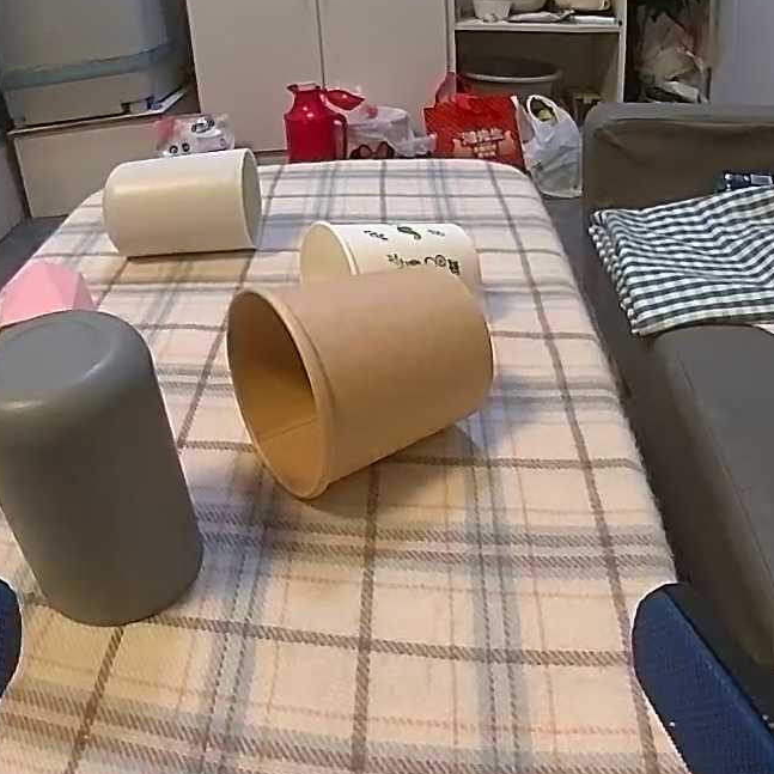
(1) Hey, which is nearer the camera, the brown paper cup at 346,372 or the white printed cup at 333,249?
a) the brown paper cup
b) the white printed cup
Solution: a
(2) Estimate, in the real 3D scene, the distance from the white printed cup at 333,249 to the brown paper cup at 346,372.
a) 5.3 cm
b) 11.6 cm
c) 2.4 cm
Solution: b
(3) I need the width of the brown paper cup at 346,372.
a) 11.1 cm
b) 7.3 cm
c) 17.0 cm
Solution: b
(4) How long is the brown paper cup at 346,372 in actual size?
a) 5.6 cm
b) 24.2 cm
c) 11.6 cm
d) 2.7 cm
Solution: c
